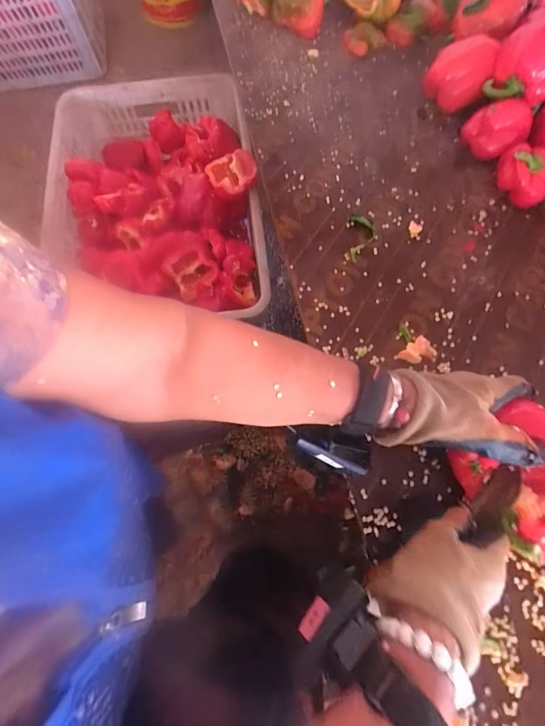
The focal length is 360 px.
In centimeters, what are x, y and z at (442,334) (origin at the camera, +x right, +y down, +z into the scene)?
(19.9, -3.9, 42.7)

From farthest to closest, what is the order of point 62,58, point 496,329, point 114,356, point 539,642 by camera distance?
1. point 62,58
2. point 496,329
3. point 539,642
4. point 114,356

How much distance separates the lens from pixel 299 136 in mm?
479

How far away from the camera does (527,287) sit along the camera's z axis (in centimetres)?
44.6

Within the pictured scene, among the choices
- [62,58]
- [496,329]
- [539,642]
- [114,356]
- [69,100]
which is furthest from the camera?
[62,58]

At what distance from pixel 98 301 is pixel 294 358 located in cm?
14.7

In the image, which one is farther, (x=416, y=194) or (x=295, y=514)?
(x=295, y=514)

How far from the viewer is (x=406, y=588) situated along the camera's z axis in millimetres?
279

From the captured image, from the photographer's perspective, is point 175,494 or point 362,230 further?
point 175,494

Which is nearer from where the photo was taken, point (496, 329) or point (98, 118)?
point (496, 329)

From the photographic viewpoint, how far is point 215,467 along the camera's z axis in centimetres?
74.6

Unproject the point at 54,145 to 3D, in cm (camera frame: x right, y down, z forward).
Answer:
(-38.9, -39.0, 57.0)

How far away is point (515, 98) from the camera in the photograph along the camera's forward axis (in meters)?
0.428

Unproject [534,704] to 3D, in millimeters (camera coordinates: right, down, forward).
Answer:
(213, 273, 346)

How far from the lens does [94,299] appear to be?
201 mm

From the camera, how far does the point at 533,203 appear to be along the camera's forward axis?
0.458 metres

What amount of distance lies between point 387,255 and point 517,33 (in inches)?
12.98

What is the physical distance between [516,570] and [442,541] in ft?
0.425

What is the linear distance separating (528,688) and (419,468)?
0.178 meters

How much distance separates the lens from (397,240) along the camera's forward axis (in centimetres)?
45.5

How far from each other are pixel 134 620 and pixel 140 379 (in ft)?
0.454

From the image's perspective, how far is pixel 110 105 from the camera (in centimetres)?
62.8

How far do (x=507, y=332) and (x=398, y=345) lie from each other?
0.442ft
